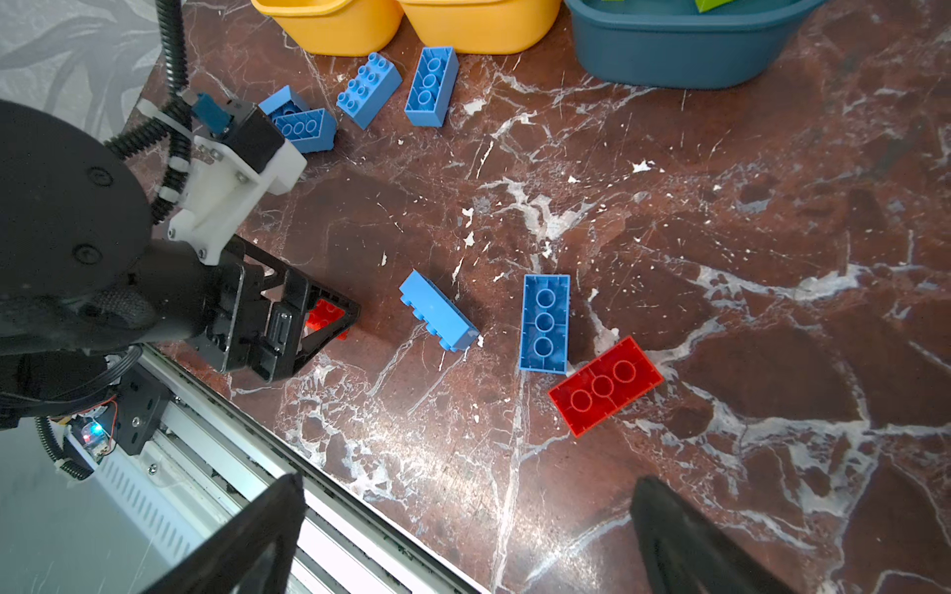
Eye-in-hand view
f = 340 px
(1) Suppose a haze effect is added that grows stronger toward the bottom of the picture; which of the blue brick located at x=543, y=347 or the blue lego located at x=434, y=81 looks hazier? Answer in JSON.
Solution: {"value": "the blue brick"}
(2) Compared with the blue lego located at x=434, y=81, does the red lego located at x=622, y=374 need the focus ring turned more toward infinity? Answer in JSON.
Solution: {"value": "no"}
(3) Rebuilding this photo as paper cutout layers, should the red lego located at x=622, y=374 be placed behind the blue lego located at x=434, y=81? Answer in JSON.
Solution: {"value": "no"}
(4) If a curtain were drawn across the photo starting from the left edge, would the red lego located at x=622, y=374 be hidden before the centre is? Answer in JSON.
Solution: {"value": "no"}
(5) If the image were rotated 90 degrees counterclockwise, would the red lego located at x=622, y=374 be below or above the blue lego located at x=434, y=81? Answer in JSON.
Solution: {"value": "above"}
